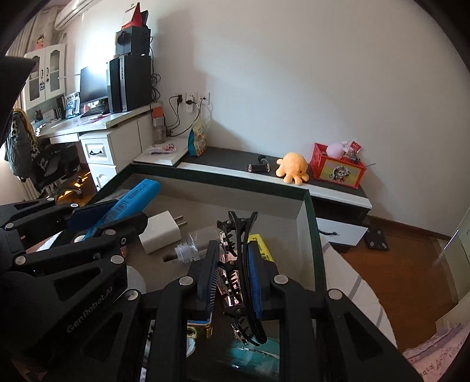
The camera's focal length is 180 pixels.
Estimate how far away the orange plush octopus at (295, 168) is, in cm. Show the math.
Physical size ≈ 16.4 cm
Opposite edges: (277, 168), (307, 168)
Size in pixels = 307 - 277 = 30 px
Depth = focal length * physical size / size in pixels = 180 * 16.4 / 30 = 98.4 cm
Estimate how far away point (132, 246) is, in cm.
19.9
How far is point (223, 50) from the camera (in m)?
0.826
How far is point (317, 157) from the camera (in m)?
1.003
